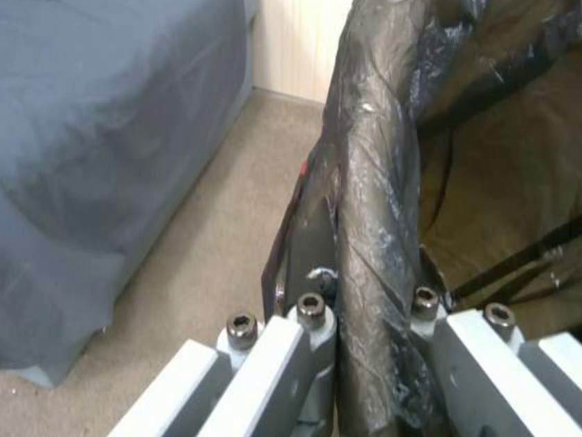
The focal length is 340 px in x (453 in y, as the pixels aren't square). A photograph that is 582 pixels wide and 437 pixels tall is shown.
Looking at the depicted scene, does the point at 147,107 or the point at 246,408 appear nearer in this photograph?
the point at 246,408

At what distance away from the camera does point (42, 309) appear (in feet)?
1.27

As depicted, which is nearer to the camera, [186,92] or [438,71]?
[438,71]

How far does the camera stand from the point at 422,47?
11.3 centimetres

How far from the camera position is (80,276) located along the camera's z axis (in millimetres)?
418

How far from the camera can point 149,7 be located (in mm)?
607

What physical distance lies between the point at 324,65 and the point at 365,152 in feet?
3.03

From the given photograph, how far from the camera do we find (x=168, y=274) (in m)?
0.66

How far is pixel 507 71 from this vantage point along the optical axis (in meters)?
0.17

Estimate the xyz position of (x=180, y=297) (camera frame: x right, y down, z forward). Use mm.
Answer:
(-202, 110, 634)

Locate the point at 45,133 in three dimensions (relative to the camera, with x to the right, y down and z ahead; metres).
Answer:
(-0.276, -0.072, 0.393)

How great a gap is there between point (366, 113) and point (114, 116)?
0.45 m

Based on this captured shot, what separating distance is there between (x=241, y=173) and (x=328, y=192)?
74.6cm

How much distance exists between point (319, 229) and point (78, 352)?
1.909ft

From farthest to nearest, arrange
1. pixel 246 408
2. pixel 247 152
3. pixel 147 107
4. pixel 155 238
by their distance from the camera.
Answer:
pixel 247 152
pixel 155 238
pixel 147 107
pixel 246 408

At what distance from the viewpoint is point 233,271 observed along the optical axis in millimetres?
672

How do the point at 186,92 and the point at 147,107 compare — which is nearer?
the point at 147,107

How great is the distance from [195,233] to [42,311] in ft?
1.15

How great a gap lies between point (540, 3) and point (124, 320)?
0.64 metres

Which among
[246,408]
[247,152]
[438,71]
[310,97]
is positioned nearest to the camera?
[246,408]

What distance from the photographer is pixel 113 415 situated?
513mm

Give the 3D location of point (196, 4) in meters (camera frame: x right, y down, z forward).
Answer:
(-0.175, -0.298, 0.646)

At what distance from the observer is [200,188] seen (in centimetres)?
80.7
